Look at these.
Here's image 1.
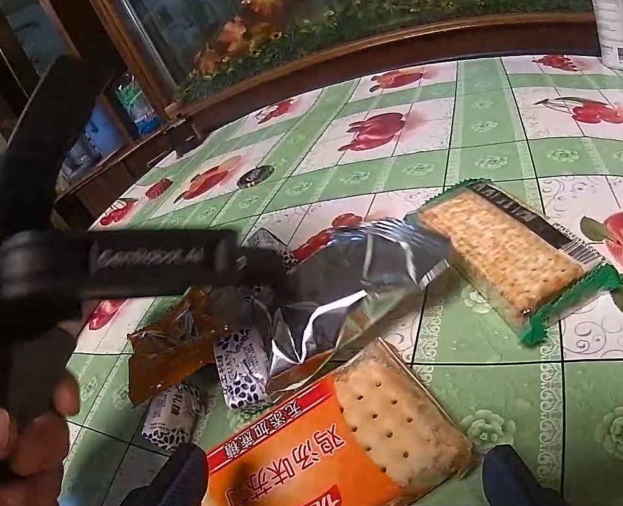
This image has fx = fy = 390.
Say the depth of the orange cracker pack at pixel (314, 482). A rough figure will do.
In camera coordinates, the orange cracker pack at pixel (314, 482) has a depth of 10 cm.
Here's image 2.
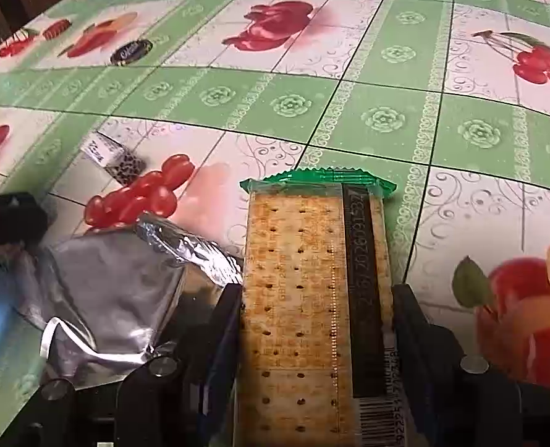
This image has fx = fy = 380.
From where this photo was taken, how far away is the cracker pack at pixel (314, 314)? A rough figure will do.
The cracker pack at pixel (314, 314) is at a depth of 11 cm.
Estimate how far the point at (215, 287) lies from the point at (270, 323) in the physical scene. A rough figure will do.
A string stretched from the point at (270, 323) to the point at (215, 287) would measure 3 cm.
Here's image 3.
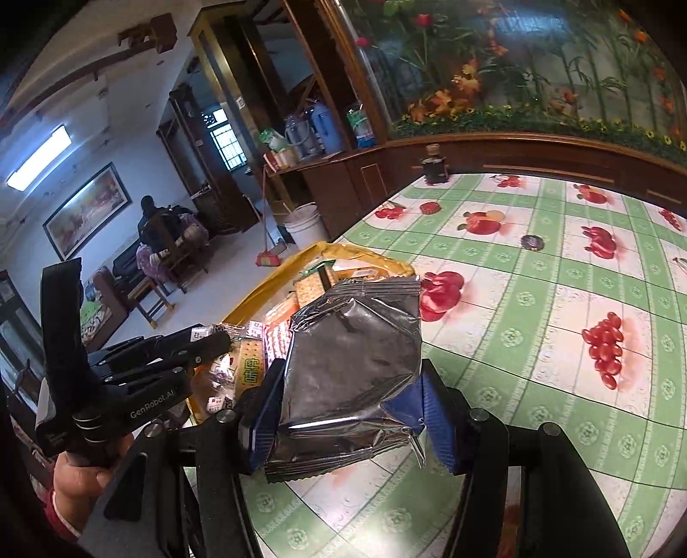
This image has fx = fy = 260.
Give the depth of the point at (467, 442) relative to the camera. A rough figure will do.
Measured from the camera, the point at (467, 442) is 6 cm away.
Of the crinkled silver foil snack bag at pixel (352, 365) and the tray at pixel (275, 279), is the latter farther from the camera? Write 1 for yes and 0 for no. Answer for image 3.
1
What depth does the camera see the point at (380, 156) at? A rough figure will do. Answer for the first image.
Along the camera's viewing axis, the point at (380, 156) is 31 cm out.
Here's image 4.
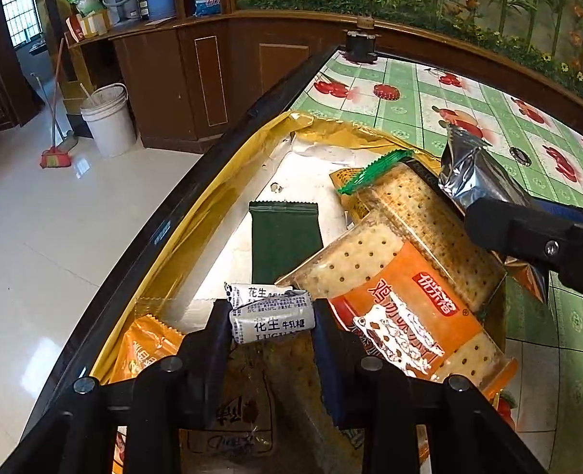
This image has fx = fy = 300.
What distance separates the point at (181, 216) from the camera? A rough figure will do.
Measured from the camera, the point at (181, 216) is 23 cm away.
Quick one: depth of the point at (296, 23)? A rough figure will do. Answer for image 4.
The photo places the point at (296, 23) at a depth of 101 cm.
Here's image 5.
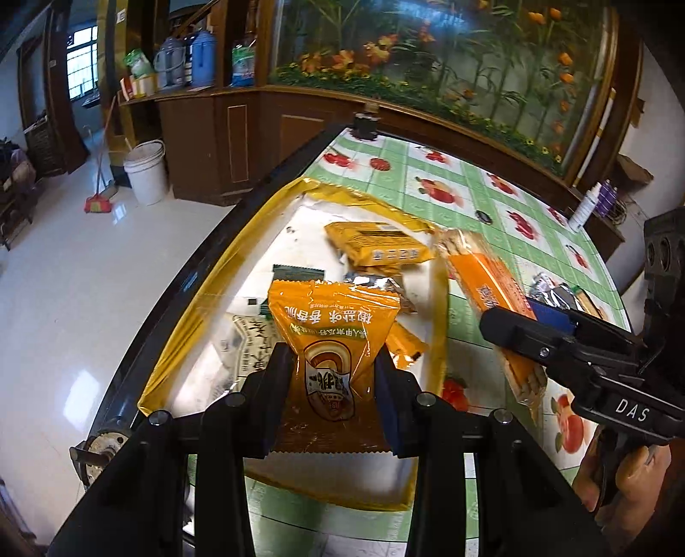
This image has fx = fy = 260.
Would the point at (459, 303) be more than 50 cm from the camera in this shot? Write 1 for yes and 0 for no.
0
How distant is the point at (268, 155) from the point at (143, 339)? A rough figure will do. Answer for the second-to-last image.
The direct distance between the point at (143, 339) and the point at (268, 155) works out to 17 cm.
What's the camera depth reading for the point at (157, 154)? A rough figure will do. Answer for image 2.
The point at (157, 154) is at a depth of 20 cm.
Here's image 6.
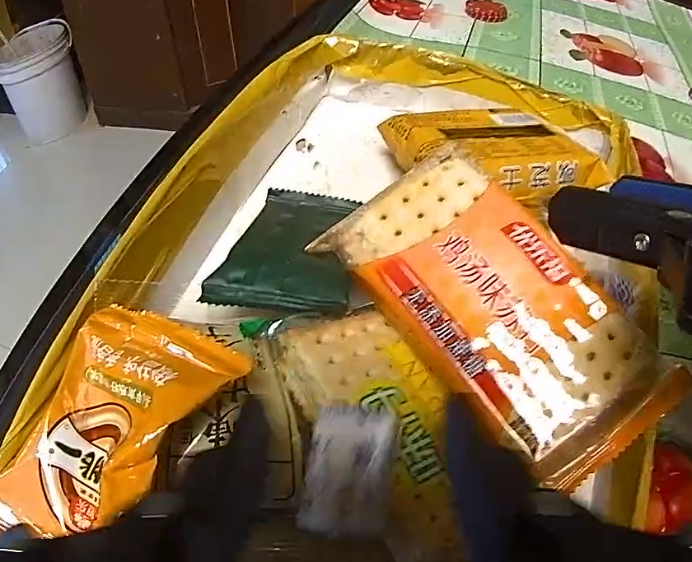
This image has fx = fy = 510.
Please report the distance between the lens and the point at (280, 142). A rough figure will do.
In camera coordinates, the point at (280, 142) has a depth of 26 cm.
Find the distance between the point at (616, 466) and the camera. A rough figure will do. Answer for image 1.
Seen from the camera, the point at (616, 466) lies at a depth of 8 cm.
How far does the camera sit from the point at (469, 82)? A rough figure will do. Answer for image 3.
The distance between the lens and the point at (469, 82) is 80 cm.
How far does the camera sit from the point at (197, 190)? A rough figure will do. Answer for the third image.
The distance between the lens and the point at (197, 190) is 397 cm.
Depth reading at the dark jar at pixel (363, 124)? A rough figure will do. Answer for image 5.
By my estimate, the dark jar at pixel (363, 124) is 54 cm from the camera.
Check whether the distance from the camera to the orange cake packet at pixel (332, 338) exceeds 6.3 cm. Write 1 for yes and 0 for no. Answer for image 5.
1
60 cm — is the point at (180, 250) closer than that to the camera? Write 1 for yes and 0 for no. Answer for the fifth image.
0
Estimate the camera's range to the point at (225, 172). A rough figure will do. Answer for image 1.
By my estimate, the point at (225, 172) is 45 cm from the camera.
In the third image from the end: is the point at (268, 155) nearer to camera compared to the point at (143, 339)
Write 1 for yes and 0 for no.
0
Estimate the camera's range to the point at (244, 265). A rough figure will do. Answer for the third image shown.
Along the camera's viewing axis, the point at (244, 265) is 263 cm out.
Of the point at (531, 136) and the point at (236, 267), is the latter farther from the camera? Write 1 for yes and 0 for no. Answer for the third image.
1
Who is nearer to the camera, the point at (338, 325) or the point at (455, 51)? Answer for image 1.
The nearer to the camera, of the point at (338, 325) and the point at (455, 51), is the point at (338, 325).
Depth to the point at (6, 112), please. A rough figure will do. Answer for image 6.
The photo places the point at (6, 112) at a depth of 178 cm.
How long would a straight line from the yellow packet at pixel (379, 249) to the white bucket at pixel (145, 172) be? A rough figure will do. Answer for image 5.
Between the yellow packet at pixel (379, 249) and the white bucket at pixel (145, 172), the distance is 177 cm.
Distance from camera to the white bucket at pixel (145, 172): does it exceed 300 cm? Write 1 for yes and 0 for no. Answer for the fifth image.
0
